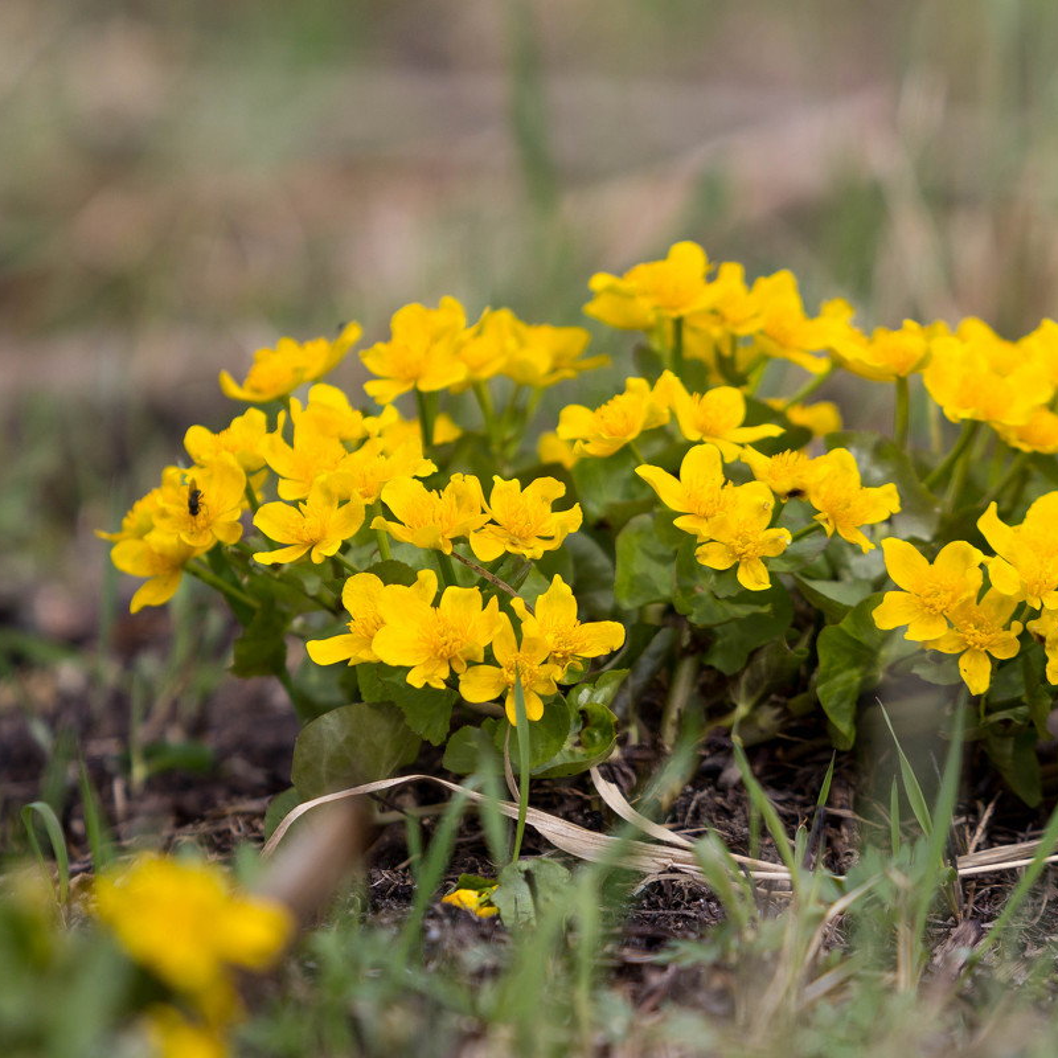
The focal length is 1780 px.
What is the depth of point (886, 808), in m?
0.525
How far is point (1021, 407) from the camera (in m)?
0.500
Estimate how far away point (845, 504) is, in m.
0.472
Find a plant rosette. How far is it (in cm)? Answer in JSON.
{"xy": [779, 538], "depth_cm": 46.3}
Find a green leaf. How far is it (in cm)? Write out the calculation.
Position in the image: (849, 665)
Opposite edges: (835, 730), (870, 595)
Apparent size = √((870 − 835)² + (730 − 595)²) = 139 px
Physical size ≈ 3.9 cm
Distance from the camera = focal length × physical size ÷ apparent size = 1780 × 3.9 ÷ 139 = 49.9 cm
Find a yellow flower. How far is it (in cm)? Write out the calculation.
Position in the image: (189, 927)
Opposite edges: (95, 882), (270, 964)
Apparent size = √((270 − 95)² + (964 − 882)²) = 193 px
Physical size ≈ 3.8 cm
Distance from the camera = focal length × physical size ÷ apparent size = 1780 × 3.8 ÷ 193 = 35.0 cm
